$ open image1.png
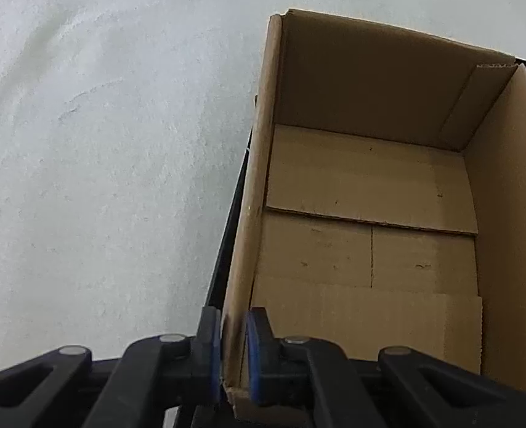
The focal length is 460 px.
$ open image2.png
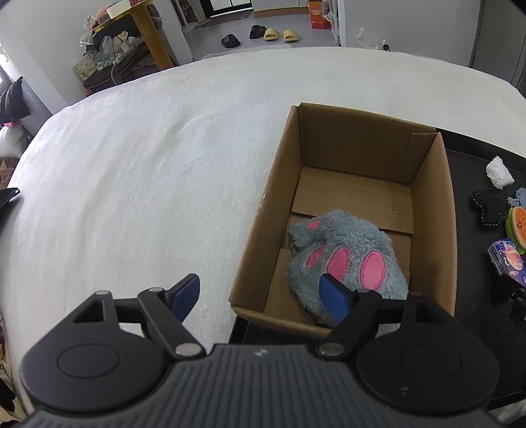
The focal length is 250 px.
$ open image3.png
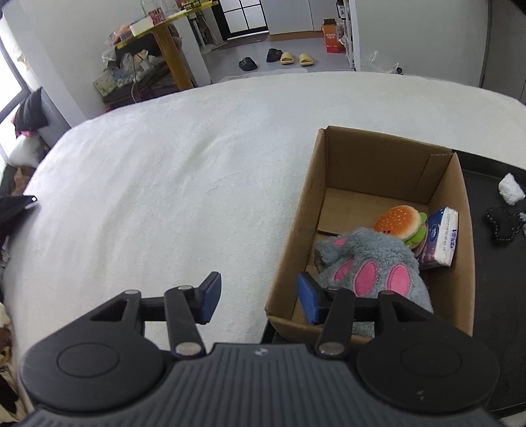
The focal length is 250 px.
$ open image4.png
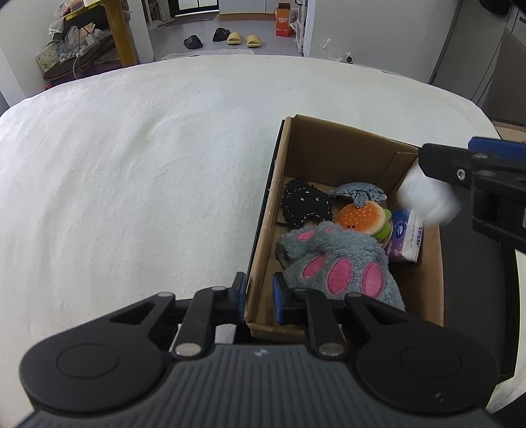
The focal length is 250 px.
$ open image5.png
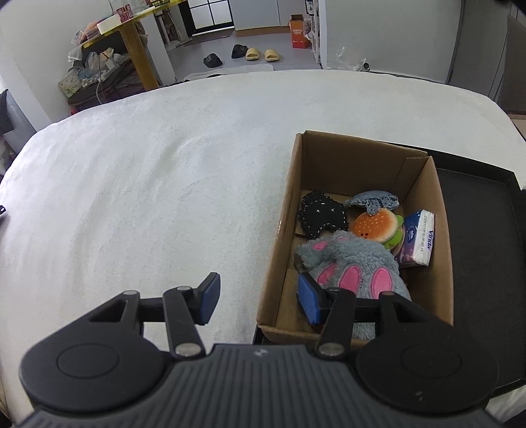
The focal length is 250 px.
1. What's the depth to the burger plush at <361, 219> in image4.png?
about 221 millimetres
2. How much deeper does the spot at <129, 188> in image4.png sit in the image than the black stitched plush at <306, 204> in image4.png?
about 58 millimetres
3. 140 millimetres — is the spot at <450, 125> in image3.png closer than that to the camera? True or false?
false
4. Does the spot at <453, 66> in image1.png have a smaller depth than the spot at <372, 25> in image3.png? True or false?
true
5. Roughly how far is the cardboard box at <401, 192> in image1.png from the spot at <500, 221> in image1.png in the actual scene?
about 65 millimetres
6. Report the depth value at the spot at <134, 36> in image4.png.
about 1079 millimetres
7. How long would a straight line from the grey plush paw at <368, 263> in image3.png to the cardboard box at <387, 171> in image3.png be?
about 129 millimetres
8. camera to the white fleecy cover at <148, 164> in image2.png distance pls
about 388 millimetres
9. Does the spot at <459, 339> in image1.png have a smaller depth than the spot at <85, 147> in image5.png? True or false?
true
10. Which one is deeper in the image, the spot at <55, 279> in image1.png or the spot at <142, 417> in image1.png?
the spot at <55, 279> in image1.png
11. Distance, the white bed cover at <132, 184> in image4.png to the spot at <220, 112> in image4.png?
about 195 millimetres
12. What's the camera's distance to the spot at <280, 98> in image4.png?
about 417 millimetres
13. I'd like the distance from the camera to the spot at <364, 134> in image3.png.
about 221 millimetres
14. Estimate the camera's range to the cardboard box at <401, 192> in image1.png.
about 273 millimetres
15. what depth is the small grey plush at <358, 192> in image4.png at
about 241 millimetres
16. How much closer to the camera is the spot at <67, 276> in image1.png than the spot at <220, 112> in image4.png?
124 millimetres
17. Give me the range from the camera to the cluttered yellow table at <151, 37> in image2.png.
about 771 millimetres
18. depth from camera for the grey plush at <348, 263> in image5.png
about 185 millimetres
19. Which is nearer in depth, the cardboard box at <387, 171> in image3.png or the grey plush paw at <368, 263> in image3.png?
the grey plush paw
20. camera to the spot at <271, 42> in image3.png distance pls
about 2048 millimetres
